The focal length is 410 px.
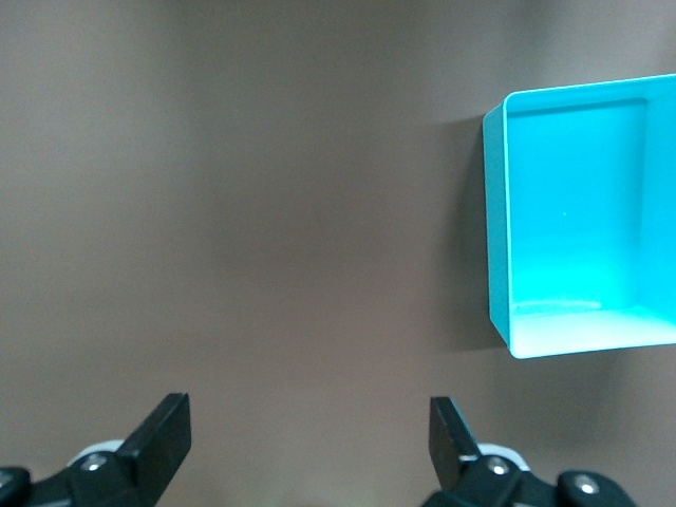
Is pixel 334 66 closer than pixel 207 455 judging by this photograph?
Yes

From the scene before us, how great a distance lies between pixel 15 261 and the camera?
1.934 feet

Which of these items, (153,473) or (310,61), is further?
(310,61)

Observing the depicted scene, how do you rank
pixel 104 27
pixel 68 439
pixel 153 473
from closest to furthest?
pixel 153 473 < pixel 104 27 < pixel 68 439

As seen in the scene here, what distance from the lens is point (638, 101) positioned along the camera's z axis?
0.54m

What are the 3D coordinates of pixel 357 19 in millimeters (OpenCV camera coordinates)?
(22, -306, 524)

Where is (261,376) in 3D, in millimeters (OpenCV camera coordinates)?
(-122, 186, 628)

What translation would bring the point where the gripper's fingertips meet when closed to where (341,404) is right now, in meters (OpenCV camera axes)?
(0.012, 0.173, 0.475)

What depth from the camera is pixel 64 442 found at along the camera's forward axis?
653 millimetres

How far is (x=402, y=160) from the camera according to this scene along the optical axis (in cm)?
56.1

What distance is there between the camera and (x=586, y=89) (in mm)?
461

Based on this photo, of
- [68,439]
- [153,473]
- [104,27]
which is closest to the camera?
[153,473]

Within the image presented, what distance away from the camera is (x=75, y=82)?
539 mm

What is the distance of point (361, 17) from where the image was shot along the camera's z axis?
52.4 cm

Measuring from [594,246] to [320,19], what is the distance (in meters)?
0.49

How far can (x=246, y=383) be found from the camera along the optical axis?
63.1 centimetres

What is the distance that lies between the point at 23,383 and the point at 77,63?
48.6cm

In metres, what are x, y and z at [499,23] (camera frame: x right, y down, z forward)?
(0.206, -0.302, 0.527)

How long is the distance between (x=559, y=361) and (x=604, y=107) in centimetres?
37.3

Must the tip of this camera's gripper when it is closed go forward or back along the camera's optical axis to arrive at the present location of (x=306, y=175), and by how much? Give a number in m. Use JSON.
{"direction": "forward", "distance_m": 0.401}

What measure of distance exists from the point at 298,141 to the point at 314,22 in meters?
0.15

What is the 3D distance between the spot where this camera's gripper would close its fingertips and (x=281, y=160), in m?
0.45

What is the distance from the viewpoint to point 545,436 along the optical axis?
654mm

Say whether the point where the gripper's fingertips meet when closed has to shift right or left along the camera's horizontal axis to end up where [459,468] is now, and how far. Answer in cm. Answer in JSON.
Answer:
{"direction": "right", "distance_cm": 4.4}

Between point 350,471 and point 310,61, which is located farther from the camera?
point 350,471

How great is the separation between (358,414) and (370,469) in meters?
0.10

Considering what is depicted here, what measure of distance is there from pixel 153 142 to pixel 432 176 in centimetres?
38.6
